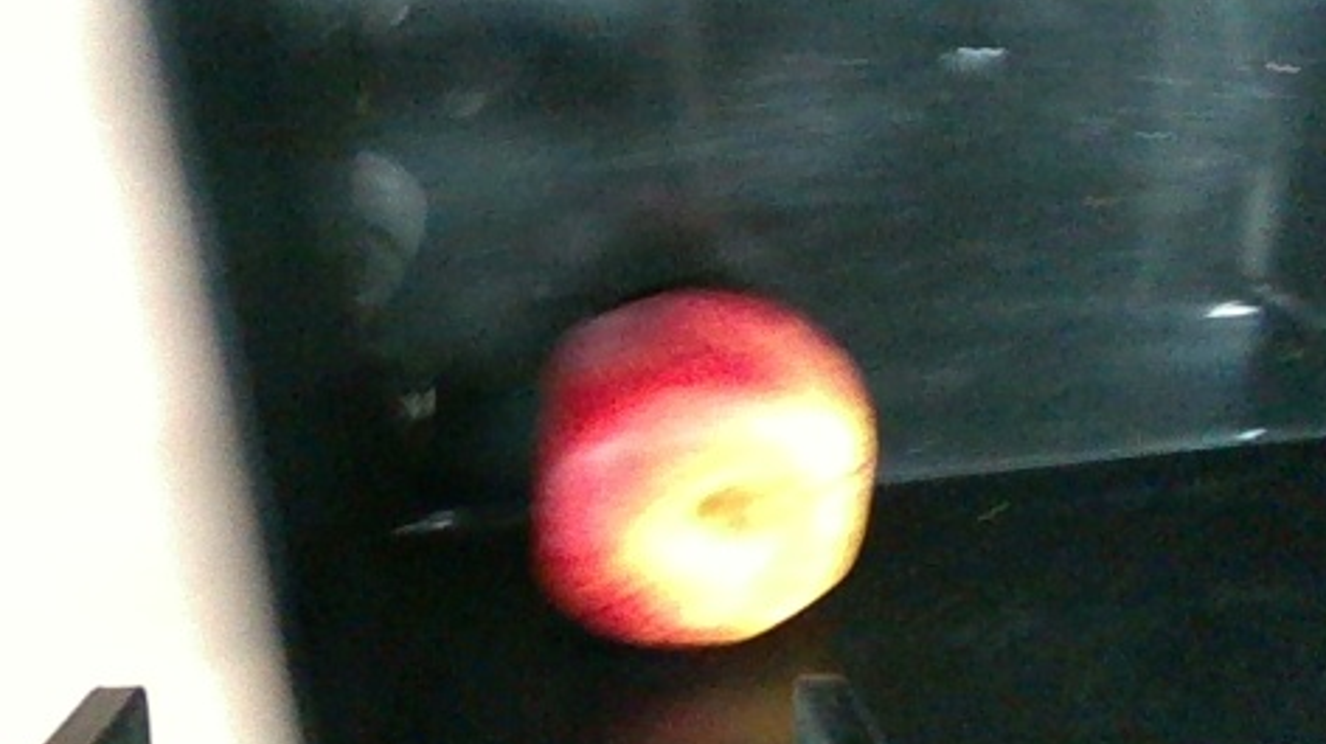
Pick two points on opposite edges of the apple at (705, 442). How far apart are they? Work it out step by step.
Physical size: about 7.8 cm
Edges: (705, 293), (705, 647)
Apparent size = 647 - 293 = 354 px
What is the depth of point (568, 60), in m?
0.250
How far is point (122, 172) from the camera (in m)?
0.257
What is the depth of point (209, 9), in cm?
18.3
